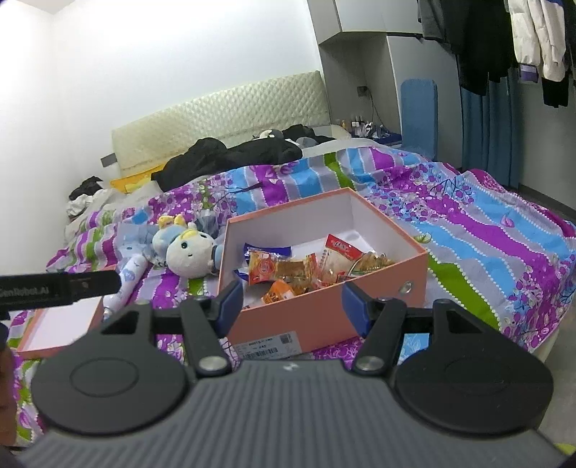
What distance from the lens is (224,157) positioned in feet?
3.527

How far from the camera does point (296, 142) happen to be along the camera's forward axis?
152.9 centimetres

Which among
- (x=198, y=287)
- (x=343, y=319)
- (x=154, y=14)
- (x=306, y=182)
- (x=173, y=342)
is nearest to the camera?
(x=343, y=319)

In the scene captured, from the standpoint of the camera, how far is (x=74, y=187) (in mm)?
1742

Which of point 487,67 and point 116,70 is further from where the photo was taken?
point 116,70

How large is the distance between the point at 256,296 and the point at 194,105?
187.2cm

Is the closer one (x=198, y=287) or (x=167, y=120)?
(x=198, y=287)

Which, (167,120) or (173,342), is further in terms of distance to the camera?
(167,120)

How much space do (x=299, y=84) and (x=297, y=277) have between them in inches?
74.83

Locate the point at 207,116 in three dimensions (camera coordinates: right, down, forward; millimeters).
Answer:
(-671, -838, 1928)

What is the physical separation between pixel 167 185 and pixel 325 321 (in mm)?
1048

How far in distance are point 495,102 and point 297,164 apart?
6.092ft

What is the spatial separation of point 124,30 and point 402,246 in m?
2.585

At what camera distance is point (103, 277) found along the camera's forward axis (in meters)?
0.156

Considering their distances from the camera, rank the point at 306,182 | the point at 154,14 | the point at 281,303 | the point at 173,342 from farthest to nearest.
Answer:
the point at 154,14 → the point at 306,182 → the point at 173,342 → the point at 281,303

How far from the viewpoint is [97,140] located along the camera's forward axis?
1.815 meters

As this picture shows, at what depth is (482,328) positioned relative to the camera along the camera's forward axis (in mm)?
63

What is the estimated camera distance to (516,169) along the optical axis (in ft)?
5.258

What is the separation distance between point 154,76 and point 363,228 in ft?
6.914

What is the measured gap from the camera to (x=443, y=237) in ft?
1.793

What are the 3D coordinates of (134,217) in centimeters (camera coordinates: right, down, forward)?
(-58.8, -2.0, 87.0)

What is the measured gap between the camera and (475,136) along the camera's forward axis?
1.881 m

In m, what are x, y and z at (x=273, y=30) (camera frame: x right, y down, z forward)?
(-0.154, -1.601, 1.801)
